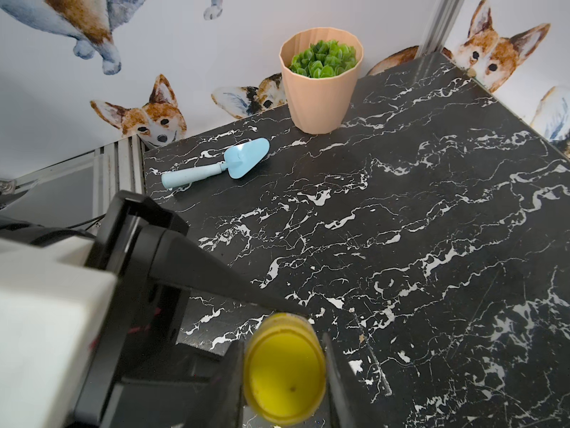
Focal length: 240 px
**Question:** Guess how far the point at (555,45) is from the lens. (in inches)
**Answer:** The depth is 15.7 in.

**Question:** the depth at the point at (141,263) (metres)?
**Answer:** Maybe 0.102 m.

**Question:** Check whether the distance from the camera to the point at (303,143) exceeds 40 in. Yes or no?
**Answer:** No

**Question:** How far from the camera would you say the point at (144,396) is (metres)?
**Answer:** It's roughly 0.091 m from the lens.

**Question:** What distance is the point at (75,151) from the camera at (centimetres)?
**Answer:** About 49.2 cm from the camera.

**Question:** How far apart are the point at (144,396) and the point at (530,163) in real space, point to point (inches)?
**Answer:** Approximately 22.5 in.

